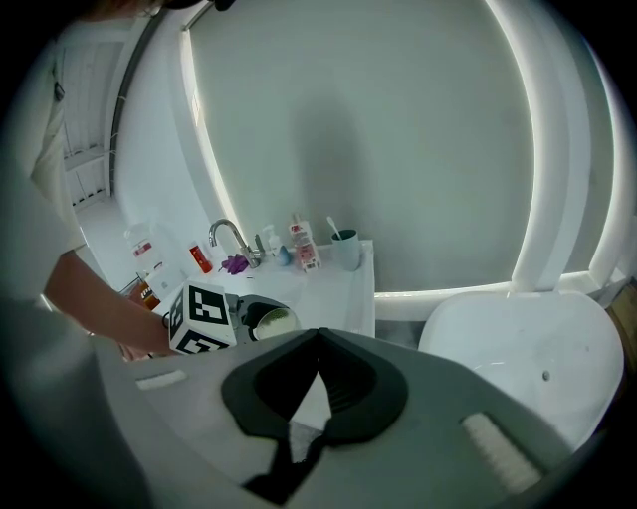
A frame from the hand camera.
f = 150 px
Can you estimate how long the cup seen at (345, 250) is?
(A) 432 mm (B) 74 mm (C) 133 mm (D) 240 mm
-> C
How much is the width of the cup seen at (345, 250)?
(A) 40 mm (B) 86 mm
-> B
